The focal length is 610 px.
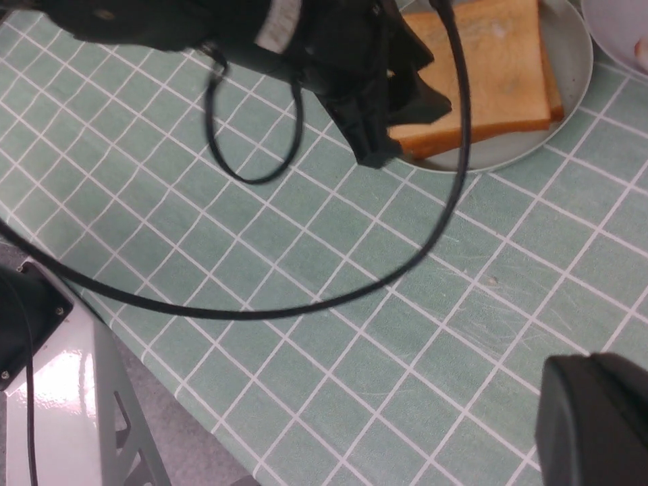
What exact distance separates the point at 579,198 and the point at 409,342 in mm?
163

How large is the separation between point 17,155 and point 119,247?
0.209 meters

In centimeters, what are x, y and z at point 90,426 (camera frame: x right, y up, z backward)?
(-20.8, -16.4, -55.2)

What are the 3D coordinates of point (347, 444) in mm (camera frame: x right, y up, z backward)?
(17, -146, -440)

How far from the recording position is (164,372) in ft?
1.711

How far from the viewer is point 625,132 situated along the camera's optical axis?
1.485 feet

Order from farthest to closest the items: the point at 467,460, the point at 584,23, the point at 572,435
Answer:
the point at 584,23 → the point at 467,460 → the point at 572,435

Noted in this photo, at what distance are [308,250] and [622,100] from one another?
270 mm

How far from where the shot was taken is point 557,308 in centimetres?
42.2

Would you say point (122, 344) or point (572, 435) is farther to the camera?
point (122, 344)

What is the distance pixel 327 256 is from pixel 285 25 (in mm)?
229

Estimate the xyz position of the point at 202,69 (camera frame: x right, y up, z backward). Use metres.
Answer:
(-0.127, 0.181, -0.648)

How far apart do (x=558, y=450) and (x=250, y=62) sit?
0.277m

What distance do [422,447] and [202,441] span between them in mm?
1066

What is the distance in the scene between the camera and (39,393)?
0.570 m

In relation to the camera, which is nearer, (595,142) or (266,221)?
(595,142)

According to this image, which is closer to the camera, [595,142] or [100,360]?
[595,142]

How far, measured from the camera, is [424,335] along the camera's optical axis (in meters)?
0.449

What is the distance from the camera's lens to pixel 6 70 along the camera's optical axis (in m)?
0.776

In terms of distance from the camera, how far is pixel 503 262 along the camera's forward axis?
0.448 meters

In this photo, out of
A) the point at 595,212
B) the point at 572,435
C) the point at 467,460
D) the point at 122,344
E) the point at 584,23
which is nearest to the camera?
the point at 572,435

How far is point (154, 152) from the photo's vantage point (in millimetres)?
625

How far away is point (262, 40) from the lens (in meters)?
0.311
